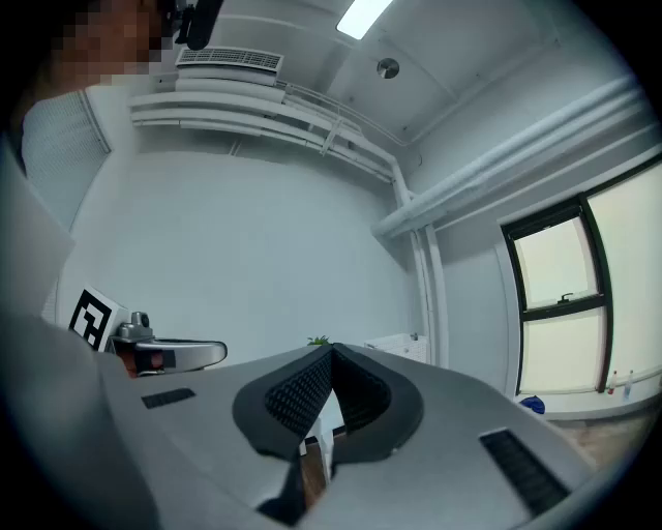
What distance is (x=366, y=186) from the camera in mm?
1986

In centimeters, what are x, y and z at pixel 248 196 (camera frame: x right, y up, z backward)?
(-74.9, 59.6, -122.6)

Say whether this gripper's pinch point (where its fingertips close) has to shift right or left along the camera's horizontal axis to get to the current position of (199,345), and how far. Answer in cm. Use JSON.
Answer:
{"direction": "left", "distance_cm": 14.3}

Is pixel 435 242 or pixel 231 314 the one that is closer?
pixel 231 314

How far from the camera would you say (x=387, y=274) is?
5.718ft

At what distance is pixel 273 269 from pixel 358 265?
82.8 cm

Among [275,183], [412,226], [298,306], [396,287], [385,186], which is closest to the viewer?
[298,306]

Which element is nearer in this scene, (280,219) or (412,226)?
(280,219)

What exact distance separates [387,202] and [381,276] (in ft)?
3.704

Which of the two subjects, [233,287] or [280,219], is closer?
[233,287]

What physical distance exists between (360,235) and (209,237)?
4.697 feet

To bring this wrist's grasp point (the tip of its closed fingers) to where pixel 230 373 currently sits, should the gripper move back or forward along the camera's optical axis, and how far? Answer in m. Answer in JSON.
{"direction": "back", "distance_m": 0.049}

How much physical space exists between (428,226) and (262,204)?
5.446 feet

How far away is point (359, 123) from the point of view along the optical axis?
58.31 inches

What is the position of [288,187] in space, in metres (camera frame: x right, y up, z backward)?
(-0.447, 0.747, -1.427)

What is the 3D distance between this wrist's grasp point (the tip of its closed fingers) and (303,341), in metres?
1.211

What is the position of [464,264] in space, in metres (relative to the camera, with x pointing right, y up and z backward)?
(1.325, -0.011, -1.304)

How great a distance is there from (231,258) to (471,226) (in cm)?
219.6

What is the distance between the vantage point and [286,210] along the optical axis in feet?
4.461

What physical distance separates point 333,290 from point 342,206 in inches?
36.74

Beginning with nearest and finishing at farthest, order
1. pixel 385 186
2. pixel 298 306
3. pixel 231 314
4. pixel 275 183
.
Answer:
pixel 231 314 < pixel 298 306 < pixel 275 183 < pixel 385 186

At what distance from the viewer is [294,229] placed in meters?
1.352

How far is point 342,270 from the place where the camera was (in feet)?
4.856

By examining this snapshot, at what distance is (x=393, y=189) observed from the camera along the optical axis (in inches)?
78.81

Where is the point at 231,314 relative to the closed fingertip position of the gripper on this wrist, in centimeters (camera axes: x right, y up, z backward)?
(-72.0, -30.9, -86.4)

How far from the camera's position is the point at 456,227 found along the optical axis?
1396mm

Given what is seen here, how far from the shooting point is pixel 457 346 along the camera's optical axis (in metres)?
1.232
